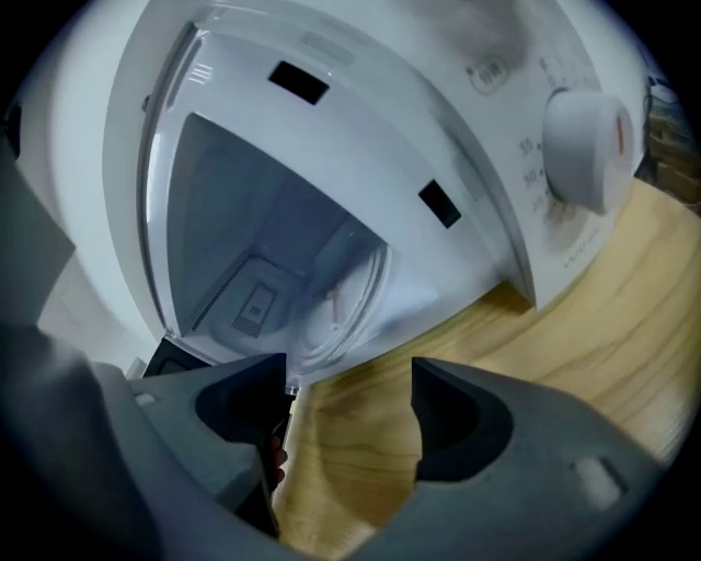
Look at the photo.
Query: How far does pixel (292, 305) lie from the point of view of this shot?
Result: Approx. 370 millimeters
Query: Depth of pixel (307, 240) from the viewer?
Result: Approx. 367 millimeters
Query: What is the distance between the camera and pixel (209, 322)?
Result: Approx. 222 millimeters
Query: distance camera pixel (310, 359)
Result: Approx. 214 millimeters
Query: i need the depth for pixel (195, 311)
Result: Approx. 206 millimeters
Query: Tell me how far into the scene pixel (427, 175) sits, measured from the camera.
Result: Approx. 60 millimeters
Query: Is pixel (333, 184) more distant from the camera than 30 millimeters?
Result: Yes
Query: What's the as-the-crow-flies distance from pixel (310, 359) to pixel (333, 184)?
Result: Approx. 219 millimeters
